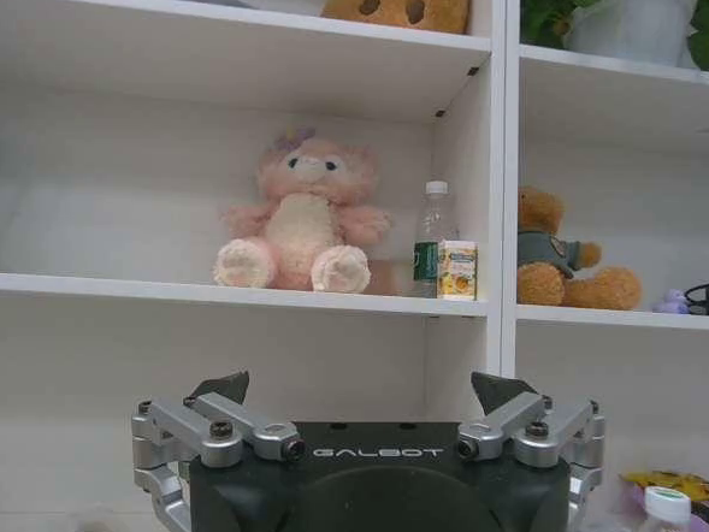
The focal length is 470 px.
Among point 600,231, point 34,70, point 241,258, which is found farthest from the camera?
point 600,231

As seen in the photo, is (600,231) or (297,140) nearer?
(297,140)

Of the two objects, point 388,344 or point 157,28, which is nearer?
point 157,28

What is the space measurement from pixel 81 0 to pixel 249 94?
0.867ft

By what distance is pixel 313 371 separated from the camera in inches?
30.50

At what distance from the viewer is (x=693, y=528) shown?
0.68 metres

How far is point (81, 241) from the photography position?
737mm

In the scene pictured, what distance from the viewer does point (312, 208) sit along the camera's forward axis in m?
0.68

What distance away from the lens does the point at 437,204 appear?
0.70 m

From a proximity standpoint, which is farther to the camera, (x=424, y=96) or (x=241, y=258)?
(x=424, y=96)

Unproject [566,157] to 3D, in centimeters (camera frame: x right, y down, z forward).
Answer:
(39.3, -20.2, 89.0)

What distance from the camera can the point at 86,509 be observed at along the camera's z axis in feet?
2.27

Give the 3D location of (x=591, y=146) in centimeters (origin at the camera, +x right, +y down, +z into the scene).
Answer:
(44.4, -22.4, 89.8)

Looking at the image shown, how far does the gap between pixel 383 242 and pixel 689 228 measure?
1.978 feet

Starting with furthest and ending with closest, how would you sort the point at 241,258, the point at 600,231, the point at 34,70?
the point at 600,231, the point at 34,70, the point at 241,258

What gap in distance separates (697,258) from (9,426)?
1.23 metres

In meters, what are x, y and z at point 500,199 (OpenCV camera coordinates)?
(0.184, -0.084, 0.604)

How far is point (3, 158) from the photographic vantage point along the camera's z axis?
2.397ft

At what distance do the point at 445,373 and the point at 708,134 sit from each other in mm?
627

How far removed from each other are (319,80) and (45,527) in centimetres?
75.3

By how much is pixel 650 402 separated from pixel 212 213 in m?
0.85

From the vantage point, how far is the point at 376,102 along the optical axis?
2.535 ft

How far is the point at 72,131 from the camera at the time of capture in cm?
75.1
